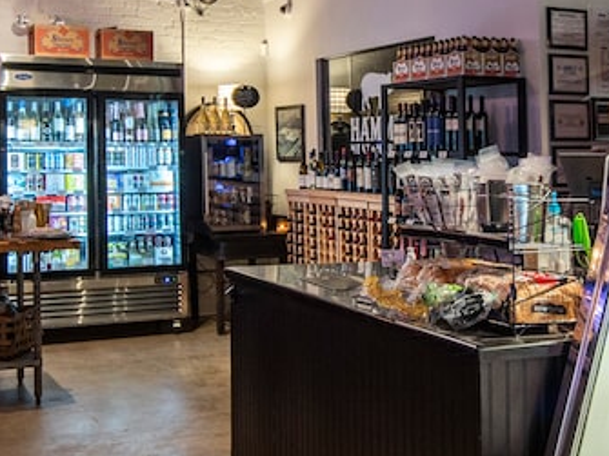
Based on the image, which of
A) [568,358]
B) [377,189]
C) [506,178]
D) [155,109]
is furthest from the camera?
[155,109]

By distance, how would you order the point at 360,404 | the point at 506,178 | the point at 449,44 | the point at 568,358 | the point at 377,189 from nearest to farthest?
the point at 568,358 < the point at 360,404 < the point at 506,178 < the point at 449,44 < the point at 377,189

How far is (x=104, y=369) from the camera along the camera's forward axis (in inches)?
320

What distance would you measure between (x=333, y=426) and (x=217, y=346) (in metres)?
5.39

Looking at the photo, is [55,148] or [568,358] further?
[55,148]

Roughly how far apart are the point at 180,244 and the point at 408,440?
699 centimetres

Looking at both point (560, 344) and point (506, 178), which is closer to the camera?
point (560, 344)

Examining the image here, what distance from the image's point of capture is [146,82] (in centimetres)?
973

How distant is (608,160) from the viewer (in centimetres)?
328

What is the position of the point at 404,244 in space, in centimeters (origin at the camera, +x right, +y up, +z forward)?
(64, -10, 642)

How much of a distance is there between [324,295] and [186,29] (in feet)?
23.8

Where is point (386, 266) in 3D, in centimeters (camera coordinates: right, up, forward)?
(33, -15, 412)

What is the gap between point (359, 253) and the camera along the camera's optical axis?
27.6 feet

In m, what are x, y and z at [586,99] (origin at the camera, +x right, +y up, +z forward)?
(1.94, 0.89, 6.85)

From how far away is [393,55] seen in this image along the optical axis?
29.0 ft

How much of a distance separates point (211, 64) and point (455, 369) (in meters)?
8.30

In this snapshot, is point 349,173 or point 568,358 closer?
point 568,358

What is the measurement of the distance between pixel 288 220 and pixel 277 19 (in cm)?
221

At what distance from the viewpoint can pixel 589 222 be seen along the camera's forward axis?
3.72 metres

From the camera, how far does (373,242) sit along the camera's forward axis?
820 cm

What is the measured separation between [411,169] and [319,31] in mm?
5670

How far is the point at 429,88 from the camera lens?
7466mm

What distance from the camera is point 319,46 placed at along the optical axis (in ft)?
32.7
